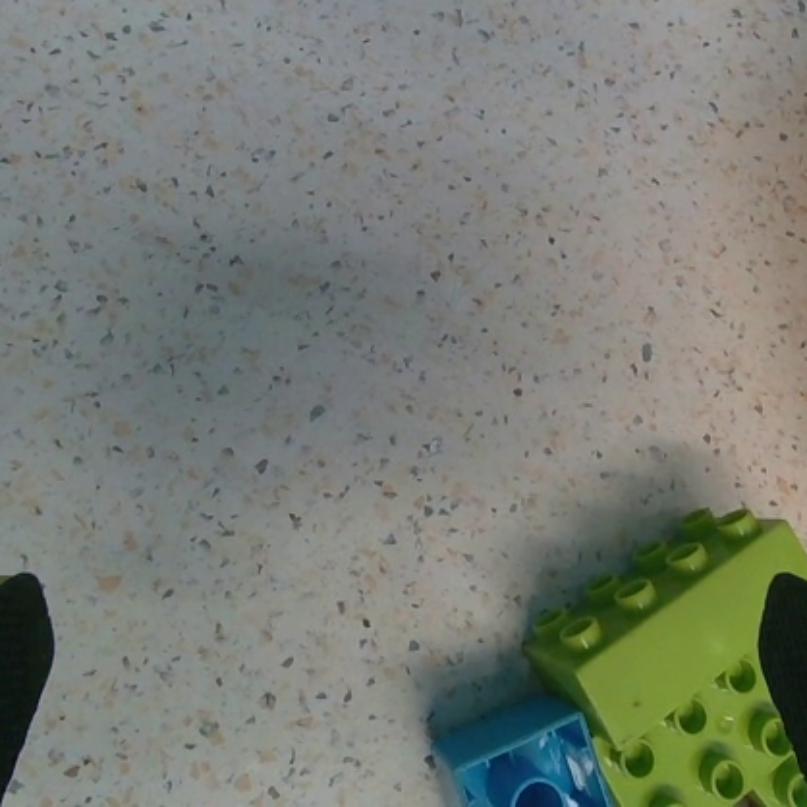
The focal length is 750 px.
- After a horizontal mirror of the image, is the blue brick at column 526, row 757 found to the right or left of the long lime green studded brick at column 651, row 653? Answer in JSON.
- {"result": "right"}
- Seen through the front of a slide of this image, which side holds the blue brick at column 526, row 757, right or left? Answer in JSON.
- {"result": "right"}
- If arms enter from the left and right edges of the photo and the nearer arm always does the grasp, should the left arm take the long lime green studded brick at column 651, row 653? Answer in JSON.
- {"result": "no"}
